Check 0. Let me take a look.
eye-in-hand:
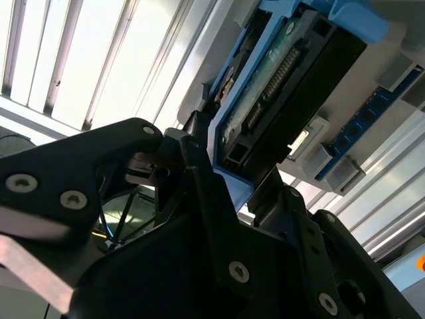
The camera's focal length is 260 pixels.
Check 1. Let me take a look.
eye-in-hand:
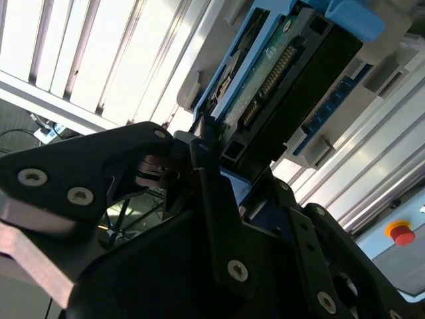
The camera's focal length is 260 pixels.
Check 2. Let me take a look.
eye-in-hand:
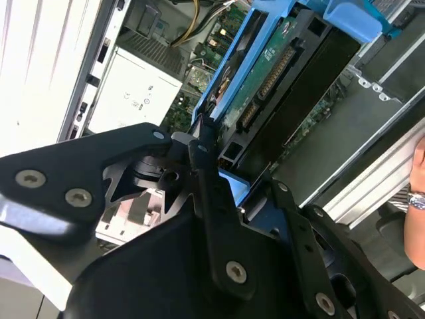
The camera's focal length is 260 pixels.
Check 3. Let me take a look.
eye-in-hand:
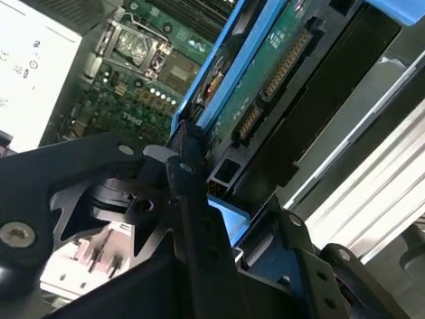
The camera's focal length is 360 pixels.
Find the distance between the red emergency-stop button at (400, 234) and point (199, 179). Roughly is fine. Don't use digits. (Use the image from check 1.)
four hundred ten millimetres
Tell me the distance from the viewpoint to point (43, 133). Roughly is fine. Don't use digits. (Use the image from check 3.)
three hundred twenty-one millimetres
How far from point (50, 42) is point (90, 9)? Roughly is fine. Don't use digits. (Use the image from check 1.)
sixty millimetres
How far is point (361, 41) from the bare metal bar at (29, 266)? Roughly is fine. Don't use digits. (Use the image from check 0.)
one hundred fifteen millimetres
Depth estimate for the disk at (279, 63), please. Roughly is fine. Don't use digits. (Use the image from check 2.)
one hundred eight millimetres
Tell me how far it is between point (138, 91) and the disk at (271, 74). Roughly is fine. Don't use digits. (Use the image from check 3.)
three hundred fifty-five millimetres
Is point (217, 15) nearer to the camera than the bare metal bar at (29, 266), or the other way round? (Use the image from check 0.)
the bare metal bar at (29, 266)
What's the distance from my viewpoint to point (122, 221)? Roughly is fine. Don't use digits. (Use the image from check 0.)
one thousand three hundred sixty-five millimetres
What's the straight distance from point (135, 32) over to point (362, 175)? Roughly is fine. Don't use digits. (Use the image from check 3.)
three hundred eighty-two millimetres
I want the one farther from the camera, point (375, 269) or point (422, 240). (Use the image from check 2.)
point (422, 240)
